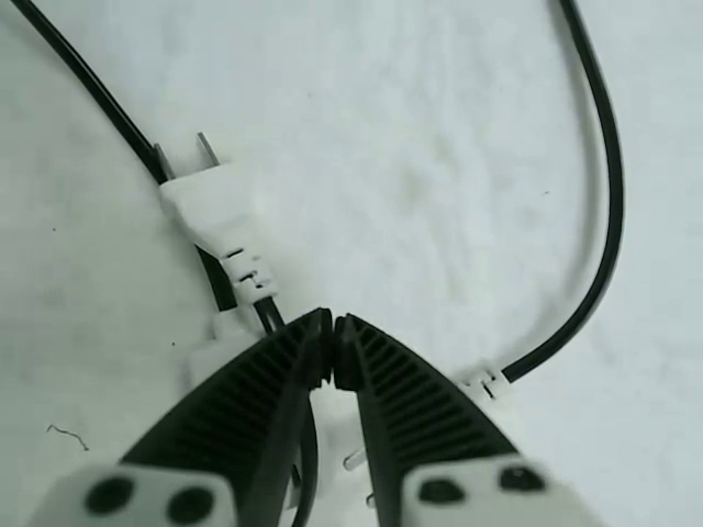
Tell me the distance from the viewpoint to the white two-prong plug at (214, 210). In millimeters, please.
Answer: About 143 mm from the camera.
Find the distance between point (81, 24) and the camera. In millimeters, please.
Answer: Roughly 153 mm from the viewpoint.
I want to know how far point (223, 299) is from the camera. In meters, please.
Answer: Maybe 0.153 m.
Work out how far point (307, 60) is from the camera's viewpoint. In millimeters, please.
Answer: Roughly 154 mm.
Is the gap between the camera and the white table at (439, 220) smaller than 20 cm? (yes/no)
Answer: yes
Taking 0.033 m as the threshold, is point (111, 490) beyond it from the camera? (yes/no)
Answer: yes
